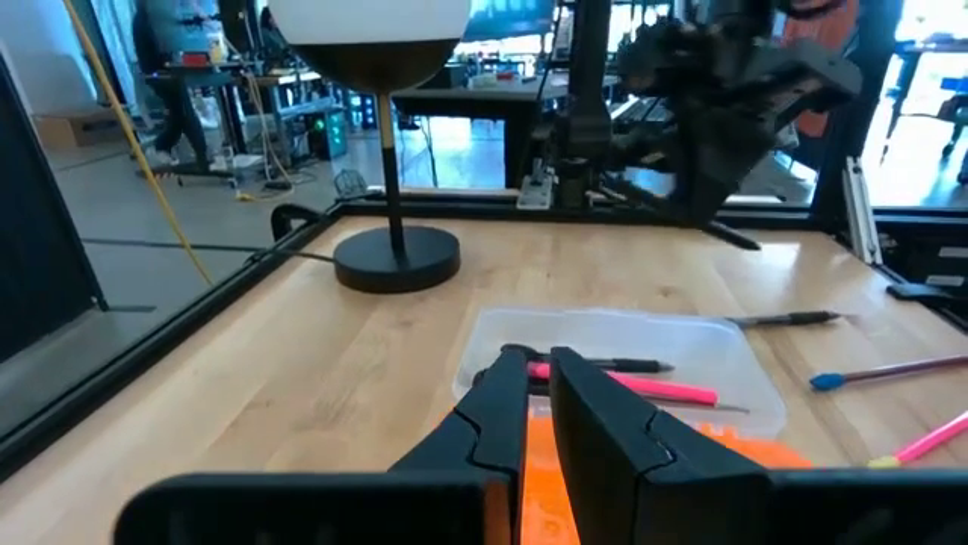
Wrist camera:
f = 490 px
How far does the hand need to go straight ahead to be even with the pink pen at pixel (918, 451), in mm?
165

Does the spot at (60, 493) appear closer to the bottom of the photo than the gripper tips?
yes

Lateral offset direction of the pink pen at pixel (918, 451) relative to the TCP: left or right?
right

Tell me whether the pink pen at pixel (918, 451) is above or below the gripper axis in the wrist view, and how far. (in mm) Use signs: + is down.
161

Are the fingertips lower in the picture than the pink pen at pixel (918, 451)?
no

